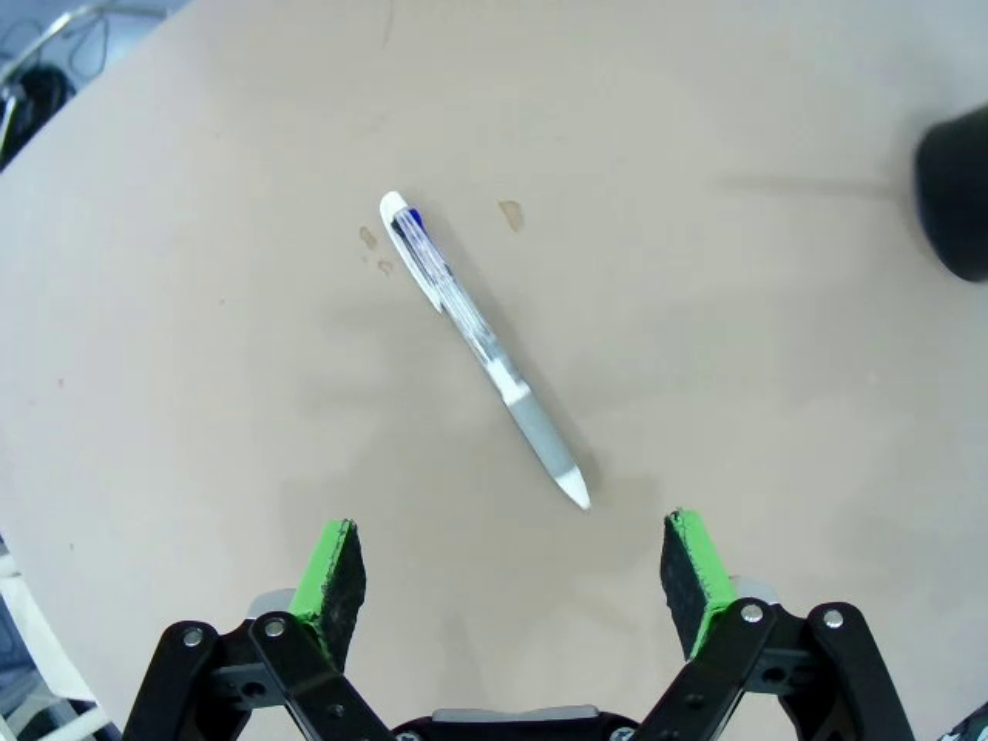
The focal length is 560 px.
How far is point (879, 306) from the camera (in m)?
0.196
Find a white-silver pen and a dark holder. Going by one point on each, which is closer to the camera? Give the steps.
White-silver pen: at (482, 348), depth ≈ 20.3 cm
Dark holder: at (959, 193), depth ≈ 16.5 cm
Comparison: 16.5 < 20.3
Closer to the camera: dark holder
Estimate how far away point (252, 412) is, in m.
0.218
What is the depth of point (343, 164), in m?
0.207
